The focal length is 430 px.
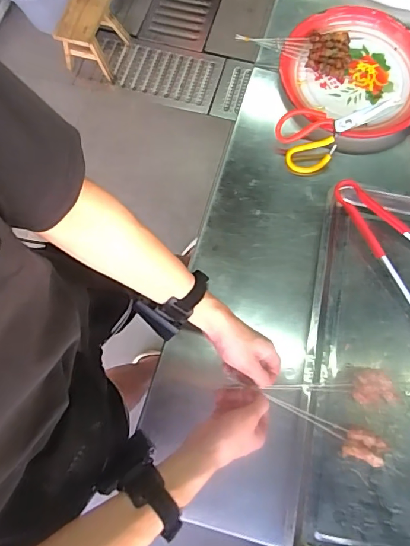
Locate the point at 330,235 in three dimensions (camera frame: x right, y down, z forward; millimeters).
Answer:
(219, -68, 723)

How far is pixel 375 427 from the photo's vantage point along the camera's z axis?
0.677 metres

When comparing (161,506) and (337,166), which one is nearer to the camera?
(161,506)

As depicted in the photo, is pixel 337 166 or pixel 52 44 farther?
pixel 52 44

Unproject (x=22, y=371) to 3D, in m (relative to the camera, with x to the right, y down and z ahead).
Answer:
(-0.143, 0.074, 0.391)

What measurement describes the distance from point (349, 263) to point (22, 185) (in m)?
0.549

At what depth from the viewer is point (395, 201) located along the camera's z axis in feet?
2.360

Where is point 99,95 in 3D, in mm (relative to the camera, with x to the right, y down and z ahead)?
(-432, -746, 1766)

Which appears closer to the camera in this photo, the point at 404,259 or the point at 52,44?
the point at 404,259

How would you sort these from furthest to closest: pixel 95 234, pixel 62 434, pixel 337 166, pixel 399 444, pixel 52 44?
pixel 52 44 → pixel 337 166 → pixel 399 444 → pixel 62 434 → pixel 95 234

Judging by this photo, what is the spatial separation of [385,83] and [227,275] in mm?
502

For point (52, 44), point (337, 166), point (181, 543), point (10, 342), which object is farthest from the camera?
point (52, 44)

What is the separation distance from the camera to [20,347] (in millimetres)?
385

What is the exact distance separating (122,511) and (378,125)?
0.691 m

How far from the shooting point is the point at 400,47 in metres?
0.770

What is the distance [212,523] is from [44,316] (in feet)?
1.457

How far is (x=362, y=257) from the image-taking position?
74.3cm

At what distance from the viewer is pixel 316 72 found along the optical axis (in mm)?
789

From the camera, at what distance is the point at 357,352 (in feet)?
2.312

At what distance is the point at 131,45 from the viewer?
68.41 inches

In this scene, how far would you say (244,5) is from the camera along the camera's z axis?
5.542 ft

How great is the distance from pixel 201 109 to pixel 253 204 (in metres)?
1.058

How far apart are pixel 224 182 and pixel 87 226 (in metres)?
0.385
